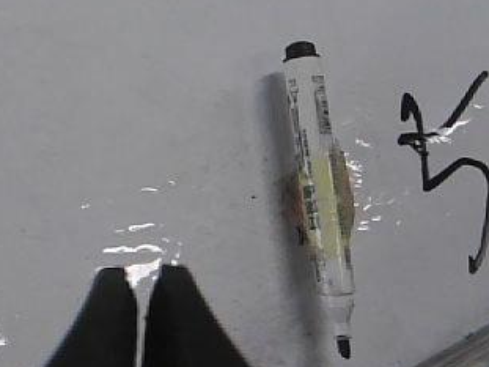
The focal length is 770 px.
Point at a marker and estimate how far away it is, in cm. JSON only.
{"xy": [321, 169], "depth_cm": 32.5}
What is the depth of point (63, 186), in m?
0.31
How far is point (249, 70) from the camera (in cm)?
34.9
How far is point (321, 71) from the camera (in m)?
0.34
